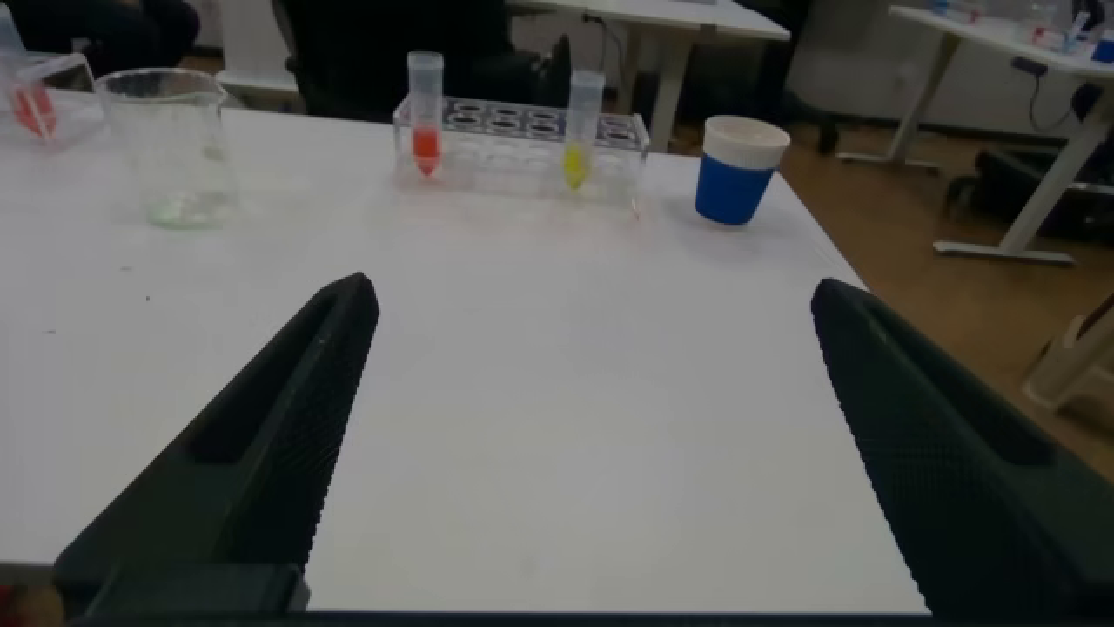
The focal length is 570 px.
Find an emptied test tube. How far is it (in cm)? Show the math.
Pixel: (585, 94)
Edges: (573, 188), (589, 71)
Size in pixels = √((589 - 573)² + (188 - 71)²) = 118 px
Actual size ≈ 11.1 cm
Depth = focal length · actual size / size in pixels = 570 · 11.1 / 118 = 53.6 cm
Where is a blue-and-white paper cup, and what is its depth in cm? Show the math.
Pixel: (744, 141)
Edges: (736, 223), (749, 119)
Size in pixels = √((749 - 736)² + (223 - 119)²) = 105 px
Actual size ≈ 9.9 cm
Depth = focal length · actual size / size in pixels = 570 · 9.9 / 105 = 53.7 cm
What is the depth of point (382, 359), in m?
0.367
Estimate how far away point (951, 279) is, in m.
2.038
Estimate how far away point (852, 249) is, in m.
2.131
